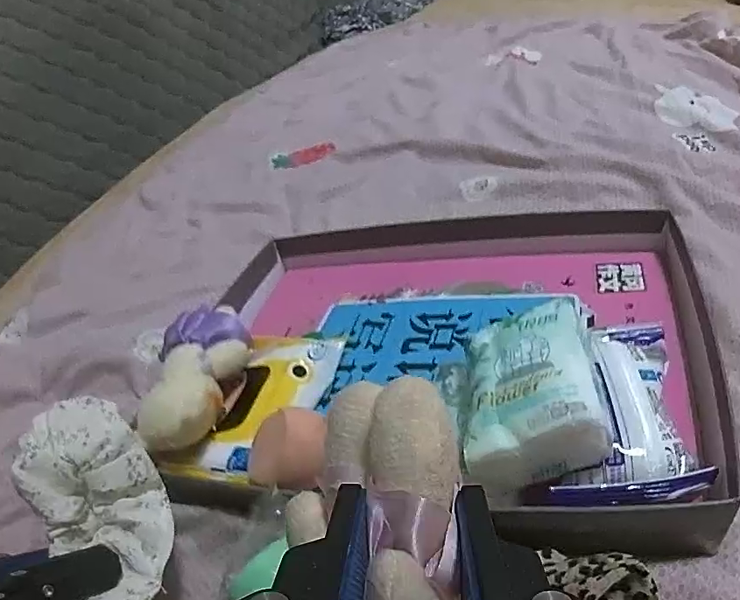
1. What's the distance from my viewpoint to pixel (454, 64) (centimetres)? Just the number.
71.9
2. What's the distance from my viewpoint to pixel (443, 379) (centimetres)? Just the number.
25.2
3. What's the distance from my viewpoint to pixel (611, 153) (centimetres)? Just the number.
42.8
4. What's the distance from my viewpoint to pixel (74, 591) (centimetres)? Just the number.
16.4
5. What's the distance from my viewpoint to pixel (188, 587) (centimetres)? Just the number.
22.5
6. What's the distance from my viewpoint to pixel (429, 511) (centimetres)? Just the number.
10.1
